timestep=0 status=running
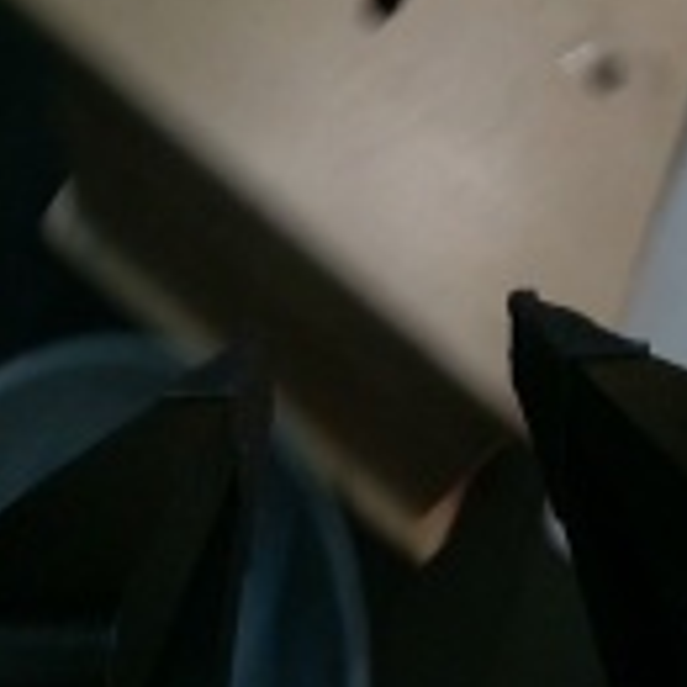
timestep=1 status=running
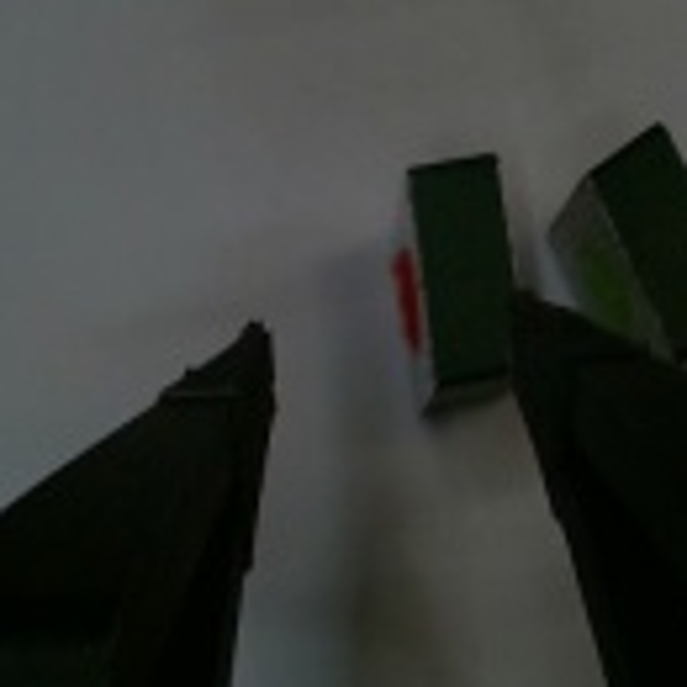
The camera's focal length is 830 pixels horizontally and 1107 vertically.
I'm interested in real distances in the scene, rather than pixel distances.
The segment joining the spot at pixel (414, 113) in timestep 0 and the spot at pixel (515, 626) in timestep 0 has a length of 14 centimetres.
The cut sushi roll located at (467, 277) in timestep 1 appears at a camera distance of 18 centimetres.
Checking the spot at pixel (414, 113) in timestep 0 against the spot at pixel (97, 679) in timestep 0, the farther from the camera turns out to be the spot at pixel (414, 113) in timestep 0.
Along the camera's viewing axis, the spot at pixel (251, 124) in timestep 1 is 22 centimetres out.
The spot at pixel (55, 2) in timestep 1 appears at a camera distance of 22 centimetres.
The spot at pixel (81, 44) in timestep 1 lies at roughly 22 centimetres from the camera.
